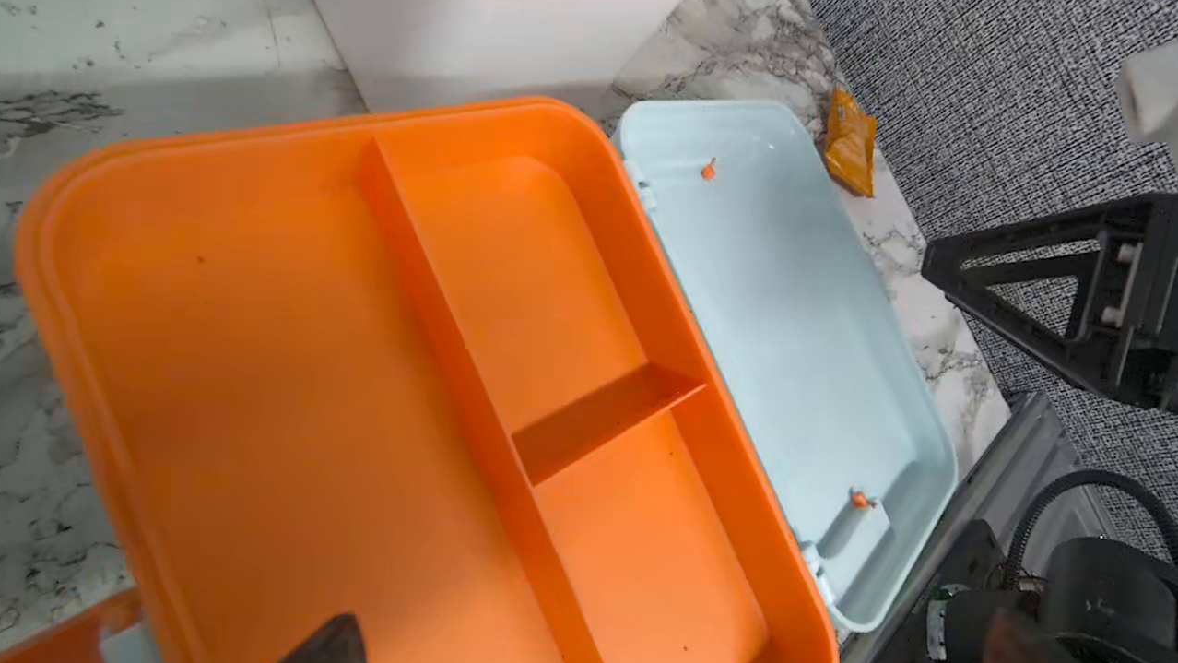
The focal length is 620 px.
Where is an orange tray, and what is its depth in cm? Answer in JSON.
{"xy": [399, 399], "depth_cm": 17.2}
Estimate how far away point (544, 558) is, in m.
0.170
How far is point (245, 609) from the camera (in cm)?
13.8
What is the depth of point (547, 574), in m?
0.171
